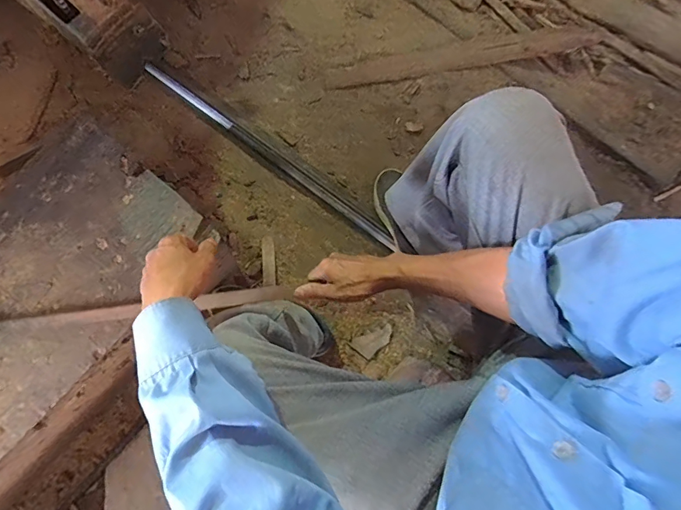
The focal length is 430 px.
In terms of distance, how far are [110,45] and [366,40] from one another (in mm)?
588

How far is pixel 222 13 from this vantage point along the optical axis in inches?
40.50

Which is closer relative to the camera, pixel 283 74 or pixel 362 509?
pixel 362 509

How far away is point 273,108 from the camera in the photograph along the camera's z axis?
99.0 centimetres

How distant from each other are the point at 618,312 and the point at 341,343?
23.37 inches

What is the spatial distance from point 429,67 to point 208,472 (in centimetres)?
94.8

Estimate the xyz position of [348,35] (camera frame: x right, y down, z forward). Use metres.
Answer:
(0.014, -0.541, 1.024)

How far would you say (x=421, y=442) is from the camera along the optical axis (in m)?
0.445

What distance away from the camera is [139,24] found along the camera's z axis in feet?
2.792

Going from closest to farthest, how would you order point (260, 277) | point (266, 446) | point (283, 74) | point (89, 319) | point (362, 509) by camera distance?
point (266, 446), point (362, 509), point (89, 319), point (260, 277), point (283, 74)

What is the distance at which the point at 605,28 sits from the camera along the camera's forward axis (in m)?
0.992

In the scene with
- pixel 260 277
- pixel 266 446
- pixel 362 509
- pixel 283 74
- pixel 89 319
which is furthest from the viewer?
pixel 283 74

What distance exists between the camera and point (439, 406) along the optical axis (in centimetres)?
45.5

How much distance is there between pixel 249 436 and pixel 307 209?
625 mm

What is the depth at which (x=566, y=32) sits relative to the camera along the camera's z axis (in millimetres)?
989

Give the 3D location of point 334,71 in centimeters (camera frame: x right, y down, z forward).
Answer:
(-2.1, -44.9, 102.0)

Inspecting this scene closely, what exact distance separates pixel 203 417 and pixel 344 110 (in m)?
0.836

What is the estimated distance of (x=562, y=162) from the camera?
44.4 centimetres

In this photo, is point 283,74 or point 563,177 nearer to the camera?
point 563,177

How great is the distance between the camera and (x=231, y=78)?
39.08 inches

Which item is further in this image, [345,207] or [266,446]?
[345,207]

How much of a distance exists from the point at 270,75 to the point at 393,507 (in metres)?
0.916

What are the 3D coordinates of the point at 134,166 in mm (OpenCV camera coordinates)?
(-332, -142, 639)
